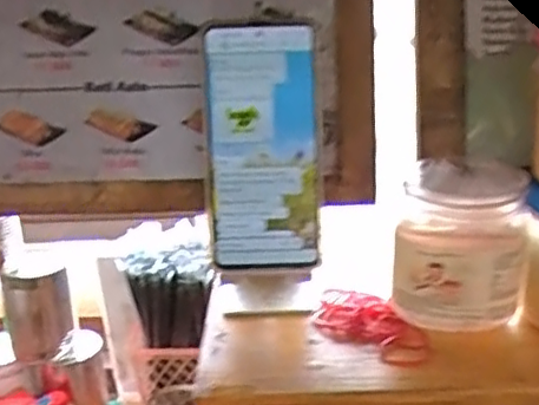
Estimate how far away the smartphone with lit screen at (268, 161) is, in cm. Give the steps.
Edges: (258, 21), (266, 269)
Actual size ~ 15.8 cm
Size in the image = sqrt((266 - 258)**2 + (269 - 21)**2) = 248 px
Focal length ~ 710 px
Distance = focal length * actual size / size in the image = 710 * 15.8 / 248 = 45.2 cm
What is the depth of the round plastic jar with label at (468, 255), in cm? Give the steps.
Edges: (461, 159), (460, 331)
Actual size ~ 11.1 cm
Size in the image = sqrt((461 - 460)**2 + (331 - 159)**2) = 172 px
Distance = focal length * actual size / size in the image = 710 * 11.1 / 172 = 45.8 cm
